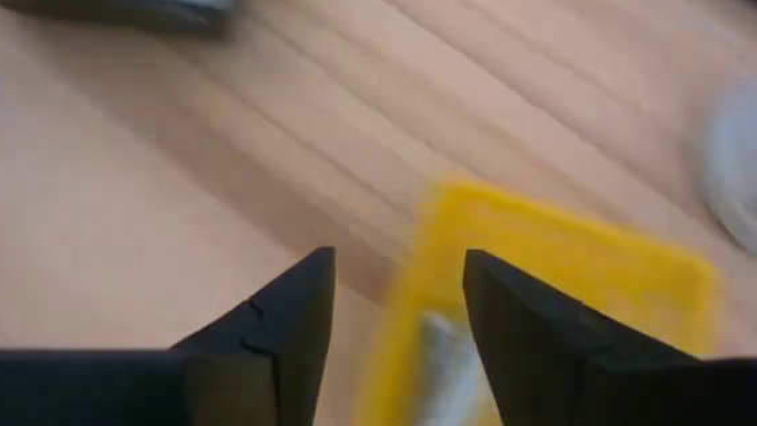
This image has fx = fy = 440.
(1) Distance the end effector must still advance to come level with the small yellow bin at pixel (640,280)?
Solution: Approximately 7.0 centimeters
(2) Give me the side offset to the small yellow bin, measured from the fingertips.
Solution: 11.0 centimeters to the right
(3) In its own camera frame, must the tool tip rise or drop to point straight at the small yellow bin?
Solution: Down
